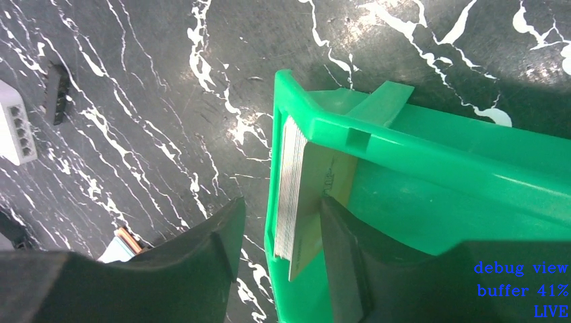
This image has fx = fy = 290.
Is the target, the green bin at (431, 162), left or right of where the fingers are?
right

